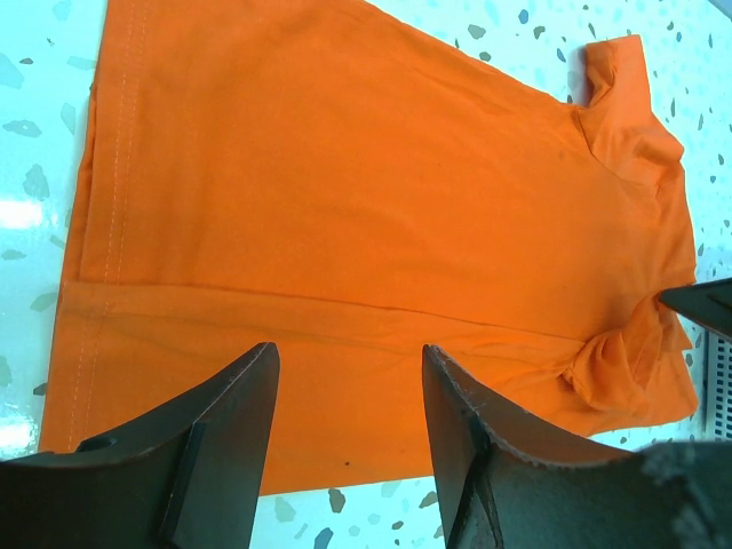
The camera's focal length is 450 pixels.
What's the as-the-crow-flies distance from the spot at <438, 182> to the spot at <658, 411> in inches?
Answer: I'd say 15.1 in.
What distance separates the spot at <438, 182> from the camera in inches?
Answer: About 13.4 in from the camera.
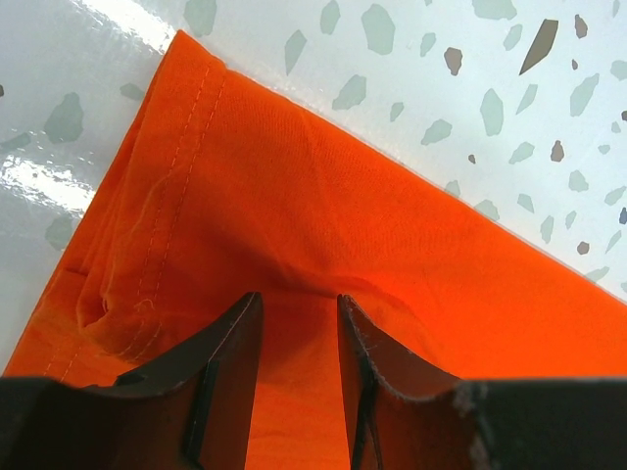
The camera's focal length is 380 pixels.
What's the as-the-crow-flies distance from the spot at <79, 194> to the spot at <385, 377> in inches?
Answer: I'd say 4.7 in.
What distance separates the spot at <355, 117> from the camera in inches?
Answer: About 6.0 in from the camera.
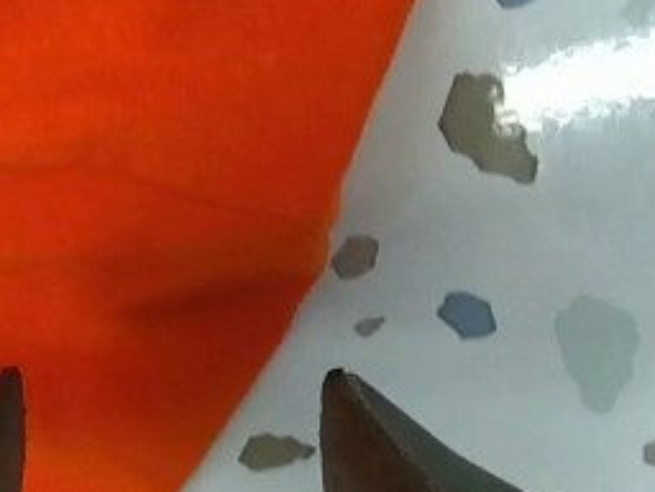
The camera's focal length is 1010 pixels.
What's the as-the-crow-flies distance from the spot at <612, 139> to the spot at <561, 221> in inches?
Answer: I'd say 0.6 in.
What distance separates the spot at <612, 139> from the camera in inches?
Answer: About 6.2 in from the camera.
